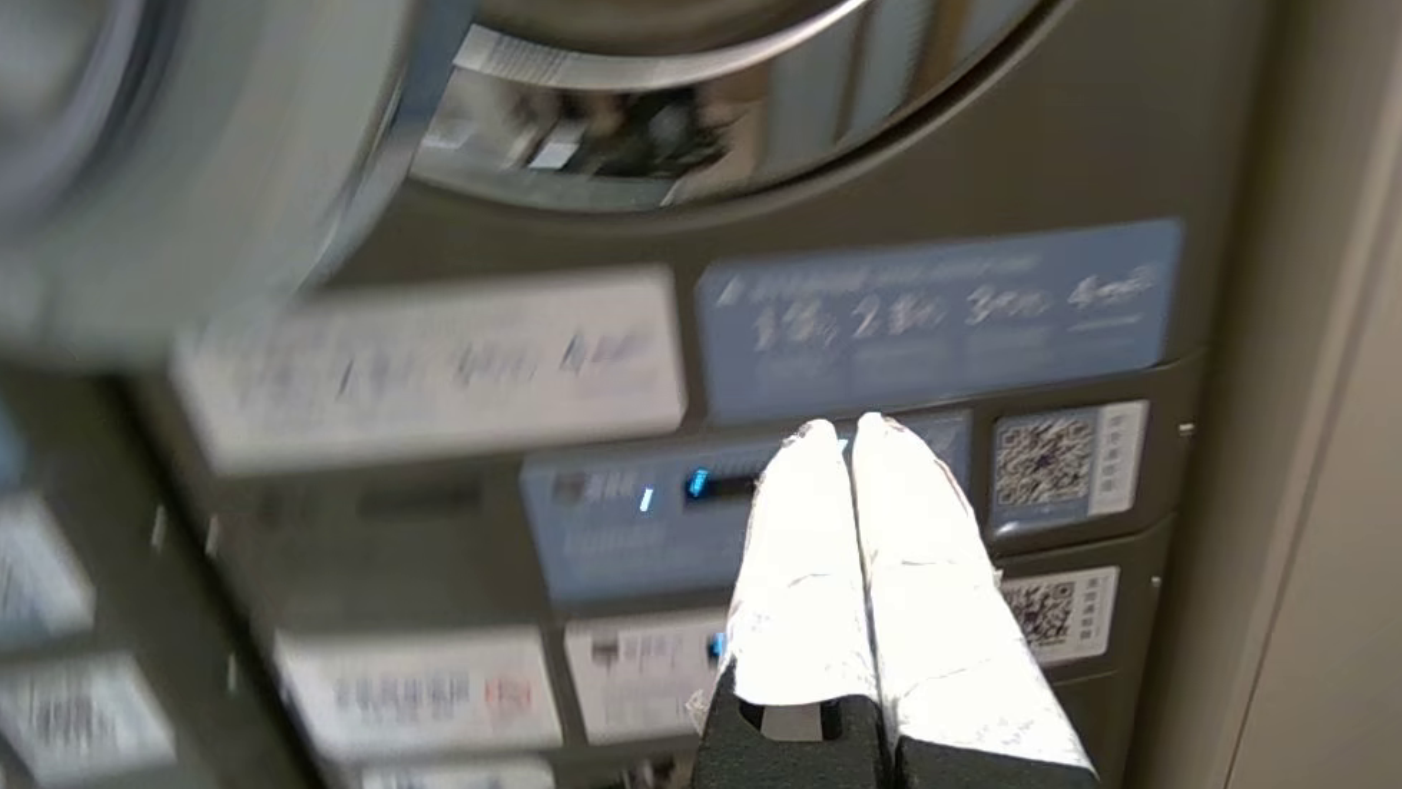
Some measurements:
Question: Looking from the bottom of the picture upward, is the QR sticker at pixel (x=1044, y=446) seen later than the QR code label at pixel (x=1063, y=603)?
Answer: yes

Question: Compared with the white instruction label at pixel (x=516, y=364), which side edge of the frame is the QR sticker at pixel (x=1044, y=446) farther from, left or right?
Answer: left

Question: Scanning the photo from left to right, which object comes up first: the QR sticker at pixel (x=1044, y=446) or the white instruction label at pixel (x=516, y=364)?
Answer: the white instruction label

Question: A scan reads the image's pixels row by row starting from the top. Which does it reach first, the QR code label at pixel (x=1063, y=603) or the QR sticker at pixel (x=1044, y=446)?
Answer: the QR sticker

